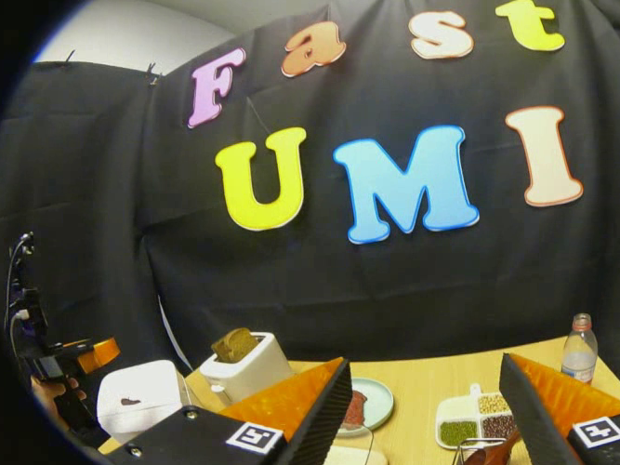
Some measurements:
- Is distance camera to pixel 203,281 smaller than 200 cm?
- Yes.
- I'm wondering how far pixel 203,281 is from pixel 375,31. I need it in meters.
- Approx. 1.07 m.
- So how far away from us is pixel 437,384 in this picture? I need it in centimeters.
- Approx. 53 cm.
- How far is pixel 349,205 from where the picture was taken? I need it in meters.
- Approx. 0.79 m.
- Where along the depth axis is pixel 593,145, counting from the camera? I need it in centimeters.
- Approx. 48 cm.
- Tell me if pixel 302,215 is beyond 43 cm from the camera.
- Yes.
